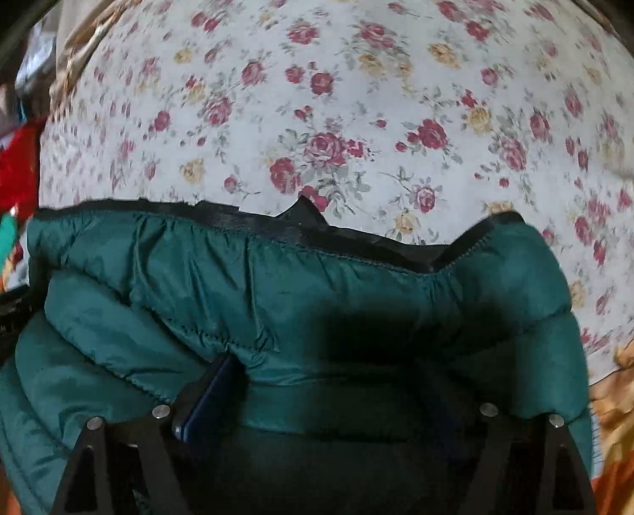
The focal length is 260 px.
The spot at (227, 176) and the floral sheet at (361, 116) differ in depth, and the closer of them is the floral sheet at (361, 116).
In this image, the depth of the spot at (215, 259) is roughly 4.9 inches.
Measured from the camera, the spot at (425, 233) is 6.7 inches away.
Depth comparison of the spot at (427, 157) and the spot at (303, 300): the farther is the spot at (427, 157).
